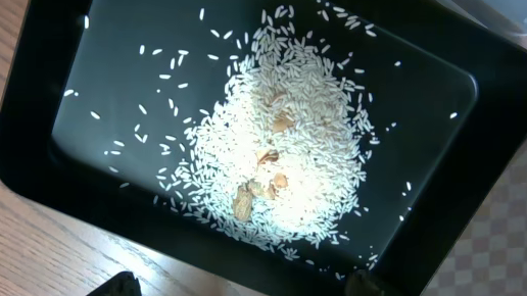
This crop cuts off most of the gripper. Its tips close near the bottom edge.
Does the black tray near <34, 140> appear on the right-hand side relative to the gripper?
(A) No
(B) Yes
(A)
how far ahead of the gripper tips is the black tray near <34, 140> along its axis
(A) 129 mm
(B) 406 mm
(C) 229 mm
(A)
